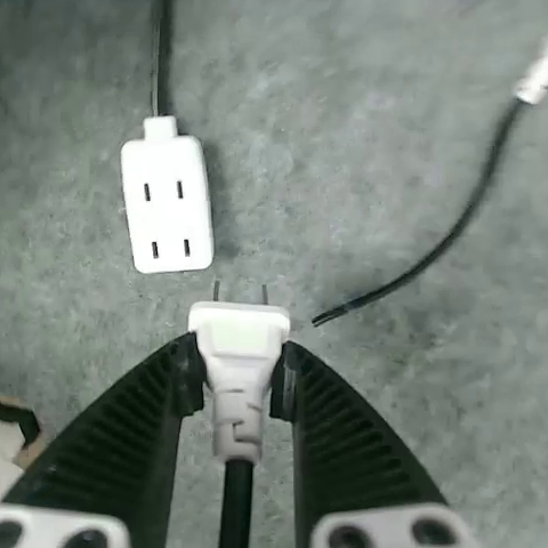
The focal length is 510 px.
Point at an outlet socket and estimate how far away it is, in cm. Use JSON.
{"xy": [167, 206], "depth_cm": 18.8}
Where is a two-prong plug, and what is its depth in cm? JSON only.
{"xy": [236, 329], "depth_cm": 12.6}
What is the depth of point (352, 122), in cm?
20.0
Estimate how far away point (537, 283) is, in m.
0.23
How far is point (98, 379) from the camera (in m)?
0.24
